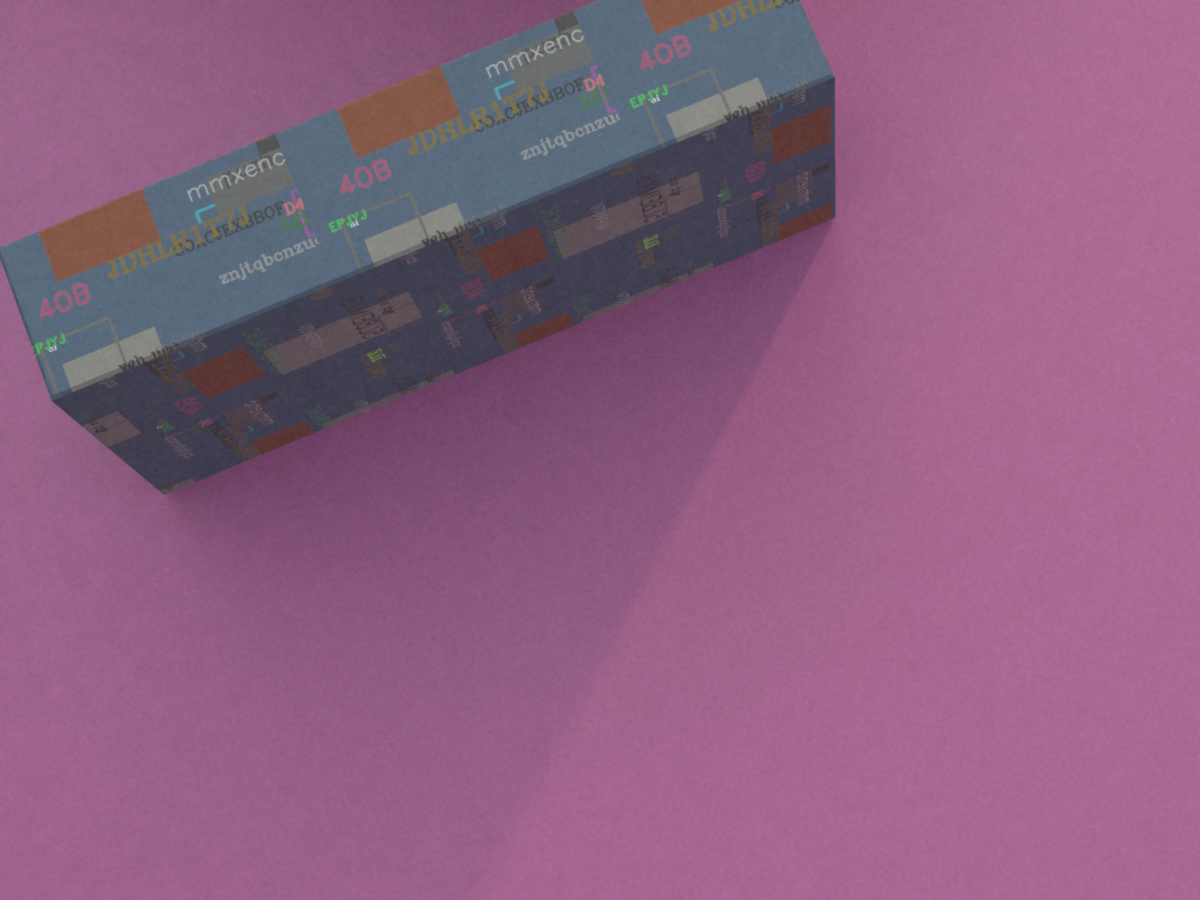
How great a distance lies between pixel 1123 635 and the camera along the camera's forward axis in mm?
629

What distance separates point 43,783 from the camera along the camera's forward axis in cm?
64.3

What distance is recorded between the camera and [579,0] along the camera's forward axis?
0.68 metres

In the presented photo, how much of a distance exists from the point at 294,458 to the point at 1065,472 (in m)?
0.19

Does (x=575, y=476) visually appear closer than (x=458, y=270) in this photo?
No

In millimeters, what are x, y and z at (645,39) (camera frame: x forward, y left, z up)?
(568, -10, 87)

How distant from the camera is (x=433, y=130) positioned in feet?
1.86

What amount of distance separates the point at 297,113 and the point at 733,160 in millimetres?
140

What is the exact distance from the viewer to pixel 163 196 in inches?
22.41

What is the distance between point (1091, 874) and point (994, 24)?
210 millimetres

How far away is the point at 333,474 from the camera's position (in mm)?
654

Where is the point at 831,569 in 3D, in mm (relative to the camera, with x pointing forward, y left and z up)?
(638, -55, -29)

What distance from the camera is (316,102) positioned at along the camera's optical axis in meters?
0.68

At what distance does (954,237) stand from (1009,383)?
39mm

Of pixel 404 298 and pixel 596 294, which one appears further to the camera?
pixel 596 294

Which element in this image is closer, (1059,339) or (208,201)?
(208,201)

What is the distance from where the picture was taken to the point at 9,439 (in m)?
0.66
